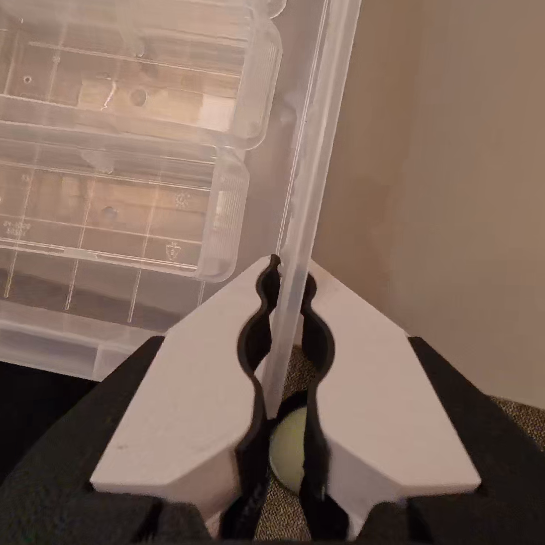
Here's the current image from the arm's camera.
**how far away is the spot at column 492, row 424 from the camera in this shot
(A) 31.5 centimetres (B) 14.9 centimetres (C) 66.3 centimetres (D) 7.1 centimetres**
(D) 7.1 centimetres

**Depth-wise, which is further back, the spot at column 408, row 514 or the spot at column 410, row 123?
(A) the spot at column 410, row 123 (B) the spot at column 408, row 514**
(A) the spot at column 410, row 123

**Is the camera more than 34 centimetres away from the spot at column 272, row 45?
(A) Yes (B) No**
(B) No

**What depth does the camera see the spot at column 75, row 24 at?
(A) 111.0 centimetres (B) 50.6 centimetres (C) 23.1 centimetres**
(C) 23.1 centimetres

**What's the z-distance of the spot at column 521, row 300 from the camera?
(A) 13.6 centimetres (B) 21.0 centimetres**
(B) 21.0 centimetres

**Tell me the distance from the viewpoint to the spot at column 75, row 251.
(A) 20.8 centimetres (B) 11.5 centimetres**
(A) 20.8 centimetres

